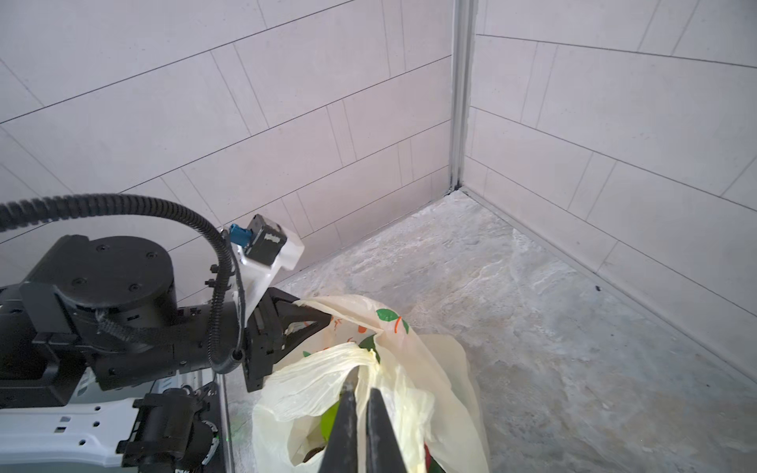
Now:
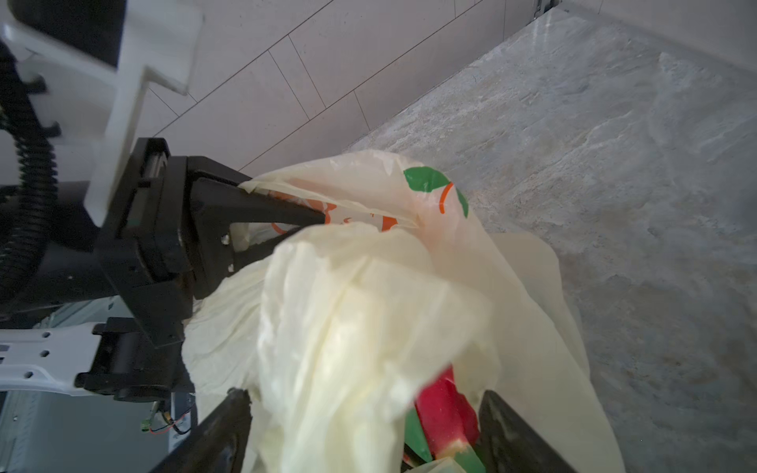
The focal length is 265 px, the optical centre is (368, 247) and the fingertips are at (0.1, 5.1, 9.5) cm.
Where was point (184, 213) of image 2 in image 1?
[279, 320]
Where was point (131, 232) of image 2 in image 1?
[262, 331]
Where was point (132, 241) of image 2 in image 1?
[265, 336]
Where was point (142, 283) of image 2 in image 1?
[263, 355]
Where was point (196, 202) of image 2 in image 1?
[280, 314]
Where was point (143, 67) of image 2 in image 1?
[280, 267]
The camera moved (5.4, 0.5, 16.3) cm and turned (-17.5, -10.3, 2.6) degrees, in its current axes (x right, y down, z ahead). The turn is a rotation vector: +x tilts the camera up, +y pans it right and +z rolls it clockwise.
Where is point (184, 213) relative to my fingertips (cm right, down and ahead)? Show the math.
Same point in image 1: (279, 320)
Lens distortion: small
With the camera's turn undone = (279, 320) rotated by (17.5, 10.3, -2.6) degrees = (333, 238)
Parallax in x = 333 - 184 = 149 px
Pixels from centre = 333 - 368 = -35 px
Depth = (focal length * move right - pixels from centre * move ahead) / parallax = (265 * 5.4 - (-35) * 16.3) / 149 = (1431 - (-570.5)) / 149 = 2001.5 / 149 = 13.4 cm
Right of the camera = (x - centre x) * depth / focal length = (184 - 368) * 13.4 / 265 = -9.3 cm
Down from the camera = (y - centre y) * depth / focal length = (213 - 247) * 13.4 / 265 = -1.7 cm
From the fingertips = (right, down, depth) - fingertips = (-9.3, -1.7, 13.4) - (0.1, 5.1, 9.5) = (-9.4, -6.8, 3.9) cm
Between the fingers? no
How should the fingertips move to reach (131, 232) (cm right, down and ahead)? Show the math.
Same point in image 1: (262, 331)
Lens distortion: small
With the camera's turn undone = (262, 331) rotated by (17.5, 10.3, -2.6) degrees = (320, 248)
Parallax in x = 320 - 131 = 189 px
Pixels from centre = 320 - 368 = -48 px
Depth = (focal length * move right - pixels from centre * move ahead) / parallax = (265 * 5.4 - (-48) * 16.3) / 189 = (1431 - (-782.4)) / 189 = 2213.4 / 189 = 11.7 cm
Right of the camera = (x - centre x) * depth / focal length = (131 - 368) * 11.7 / 265 = -10.5 cm
Down from the camera = (y - centre y) * depth / focal length = (232 - 247) * 11.7 / 265 = -0.7 cm
From the fingertips = (right, down, depth) - fingertips = (-10.5, -0.7, 11.7) - (0.1, 5.1, 9.5) = (-10.6, -5.8, 2.2) cm
Between the fingers? no
